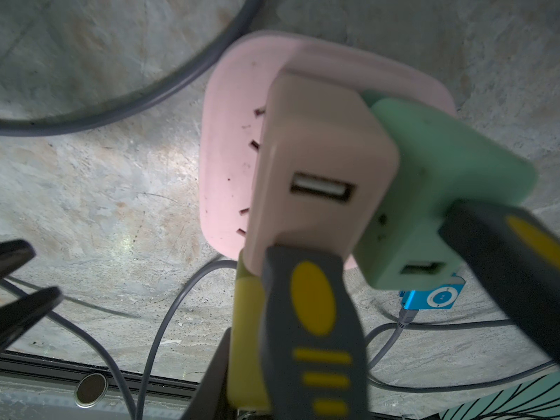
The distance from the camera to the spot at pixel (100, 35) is 0.088 meters.
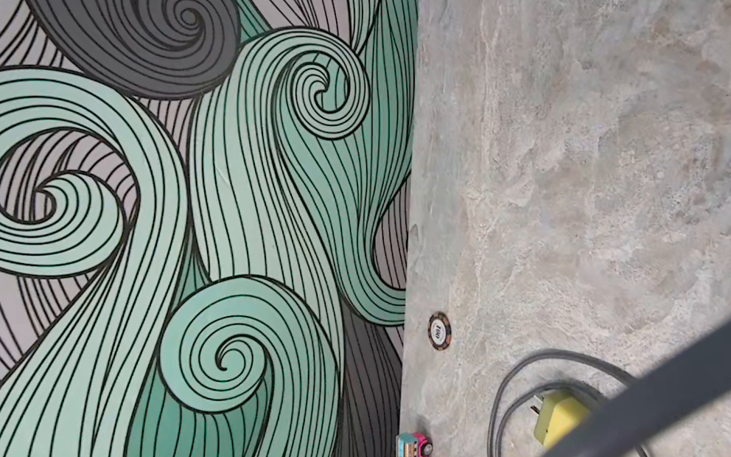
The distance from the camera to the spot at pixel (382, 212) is 0.637 meters.
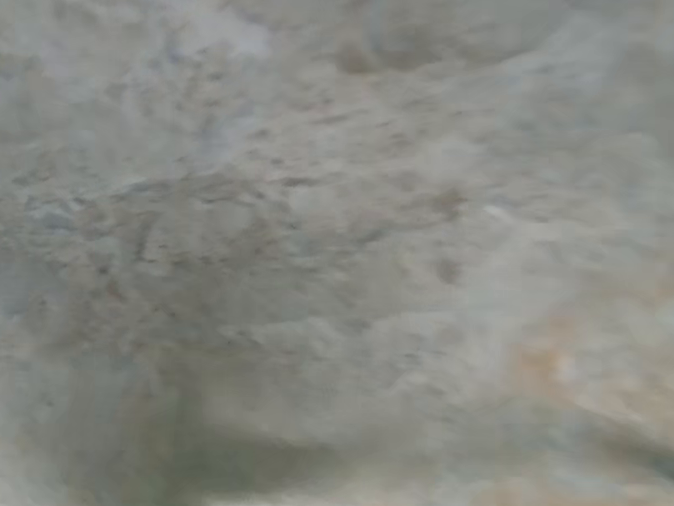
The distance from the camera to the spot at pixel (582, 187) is 0.141 meters.
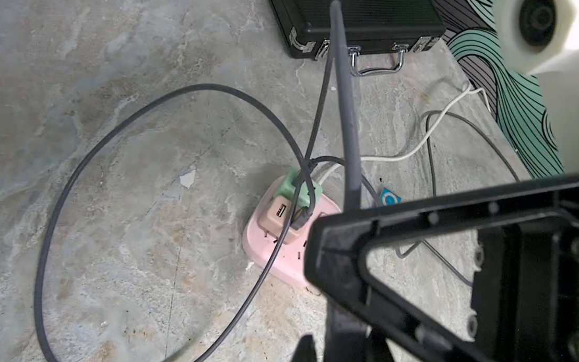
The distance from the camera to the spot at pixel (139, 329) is 0.356 meters.
